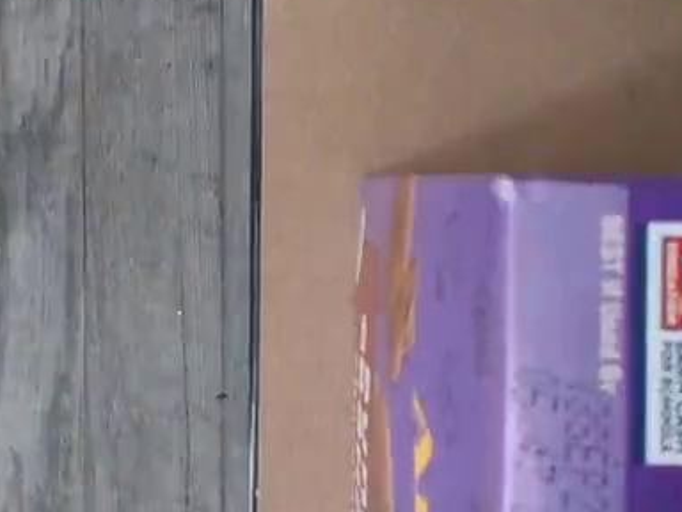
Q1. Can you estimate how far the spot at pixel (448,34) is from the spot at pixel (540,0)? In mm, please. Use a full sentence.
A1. Measured point to point, the spot at pixel (540,0) and the spot at pixel (448,34) are 29 millimeters apart.

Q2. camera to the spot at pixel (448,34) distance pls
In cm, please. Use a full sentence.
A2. The camera is separated from the spot at pixel (448,34) by 30.7 centimeters.

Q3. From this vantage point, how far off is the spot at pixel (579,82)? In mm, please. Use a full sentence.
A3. In camera coordinates, the spot at pixel (579,82) has a depth of 310 millimeters.

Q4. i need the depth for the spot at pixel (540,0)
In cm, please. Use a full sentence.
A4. Relative to the camera, the spot at pixel (540,0) sits at a depth of 30.7 centimeters.

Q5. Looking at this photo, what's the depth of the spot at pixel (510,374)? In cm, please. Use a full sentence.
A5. The depth of the spot at pixel (510,374) is 11.0 centimeters.

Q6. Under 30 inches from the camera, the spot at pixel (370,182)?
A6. yep

